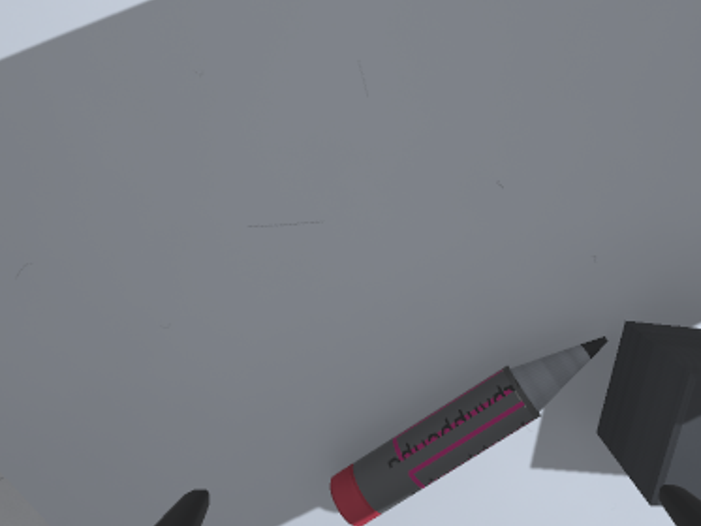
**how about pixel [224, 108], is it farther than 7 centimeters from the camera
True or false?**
true

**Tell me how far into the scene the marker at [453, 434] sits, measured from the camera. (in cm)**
about 16.8 centimeters

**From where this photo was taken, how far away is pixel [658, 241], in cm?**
about 16.9 centimeters

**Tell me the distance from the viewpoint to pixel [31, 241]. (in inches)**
about 6.7 inches

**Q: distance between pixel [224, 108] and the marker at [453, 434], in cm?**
about 11.0 centimeters

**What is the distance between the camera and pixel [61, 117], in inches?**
about 6.4 inches

